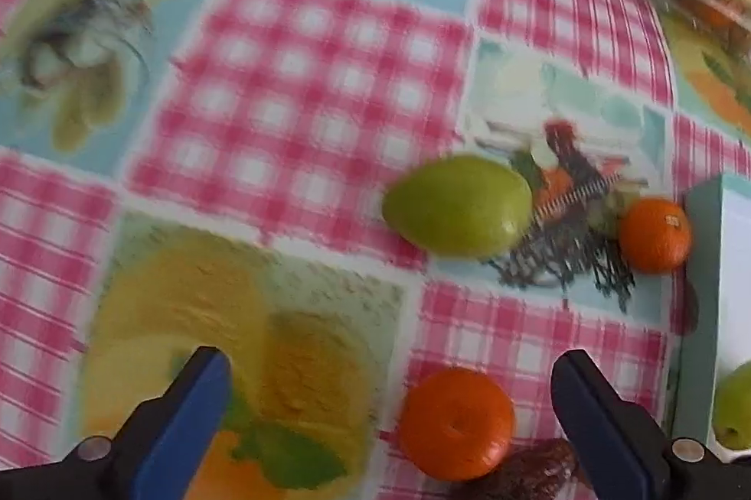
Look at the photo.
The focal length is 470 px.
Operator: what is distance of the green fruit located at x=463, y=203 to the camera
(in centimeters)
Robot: 15.1 centimeters
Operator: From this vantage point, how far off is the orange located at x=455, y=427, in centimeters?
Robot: 13.1 centimeters
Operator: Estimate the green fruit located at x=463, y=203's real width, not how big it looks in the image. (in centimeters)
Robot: 3.5 centimeters
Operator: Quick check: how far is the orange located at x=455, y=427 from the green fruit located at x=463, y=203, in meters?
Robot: 0.071 meters
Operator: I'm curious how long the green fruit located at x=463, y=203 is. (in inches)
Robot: 2.0 inches
